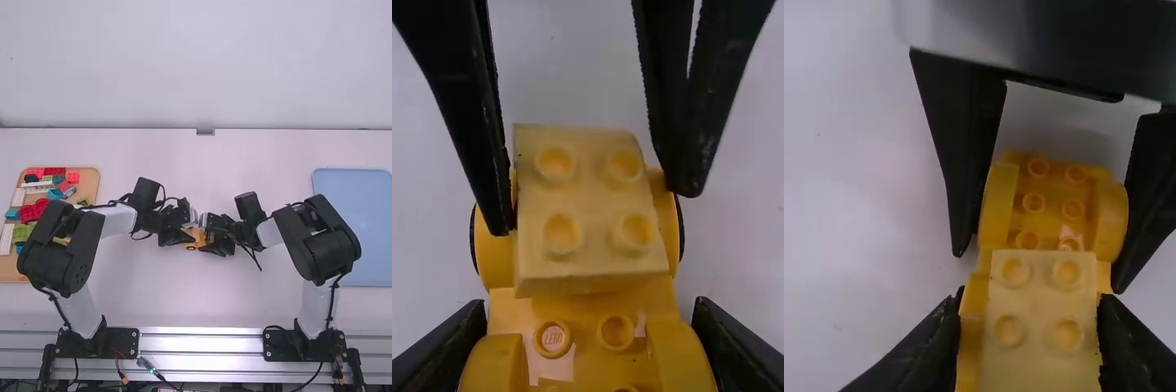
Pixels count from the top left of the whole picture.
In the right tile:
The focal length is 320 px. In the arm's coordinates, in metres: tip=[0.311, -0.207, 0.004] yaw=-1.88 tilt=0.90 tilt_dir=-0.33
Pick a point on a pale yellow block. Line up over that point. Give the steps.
Pale yellow block: pixel (1040, 327)
Spot straight below the gripper: (1022, 315)
Error right in the picture ≈ 0.005 m
Error up in the picture ≈ -0.005 m
Picture right, in the arm's axes = (cos(yaw), sin(yaw)) = (cos(-1.88), sin(-1.88)) = (-0.304, -0.953)
Picture up, in the arm's axes = (-sin(yaw), cos(yaw)) = (0.953, -0.304)
Move = error right × picture right + error up × picture up = 0.005 × (-0.304, -0.953) + (-0.005) × (0.953, -0.304) = (-0.006, -0.003) m
New position = tip + move = (0.311, -0.207) + (-0.006, -0.003) = (0.305, -0.210) m
Length of the move = √((-0.006)² + (-0.003)²) = 0.007 m
Lined up to begin with (within 0.02 m)? 0.007 < 0.02, so yes
